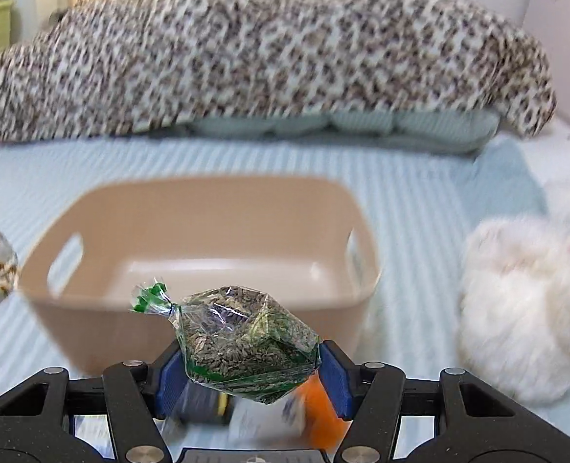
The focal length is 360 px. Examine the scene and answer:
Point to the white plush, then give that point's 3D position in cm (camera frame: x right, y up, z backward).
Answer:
[536,308], at (22.5, -6.1, -26.3)

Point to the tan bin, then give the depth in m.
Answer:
[119, 331], 0.230 m

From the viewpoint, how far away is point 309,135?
76.4 cm

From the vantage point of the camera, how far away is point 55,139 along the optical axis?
2.465 ft

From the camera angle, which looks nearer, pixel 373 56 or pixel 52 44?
pixel 373 56

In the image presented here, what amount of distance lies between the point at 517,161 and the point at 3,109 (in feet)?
3.83

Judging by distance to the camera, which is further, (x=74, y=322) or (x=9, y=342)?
(x=9, y=342)

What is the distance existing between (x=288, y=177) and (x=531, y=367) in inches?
11.92

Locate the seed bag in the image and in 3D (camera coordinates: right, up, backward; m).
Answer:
[248, 345], at (-0.011, -0.036, -0.111)

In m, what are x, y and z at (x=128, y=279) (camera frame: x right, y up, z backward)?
(-0.186, -0.055, -0.405)

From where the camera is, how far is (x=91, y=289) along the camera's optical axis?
1.174ft

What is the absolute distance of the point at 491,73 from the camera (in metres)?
0.59

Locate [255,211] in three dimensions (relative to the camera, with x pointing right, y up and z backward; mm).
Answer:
(-33, 22, -401)

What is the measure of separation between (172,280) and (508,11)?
4.744ft

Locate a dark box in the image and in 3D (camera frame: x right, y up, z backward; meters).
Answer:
(209, 406), at (-0.056, -0.131, -0.248)

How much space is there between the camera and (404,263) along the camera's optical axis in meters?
0.43

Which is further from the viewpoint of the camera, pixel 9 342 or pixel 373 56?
pixel 373 56

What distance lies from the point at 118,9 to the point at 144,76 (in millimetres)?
239

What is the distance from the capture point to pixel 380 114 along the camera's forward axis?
0.70m

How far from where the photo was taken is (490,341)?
0.851 feet

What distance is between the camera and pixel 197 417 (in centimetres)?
24.4
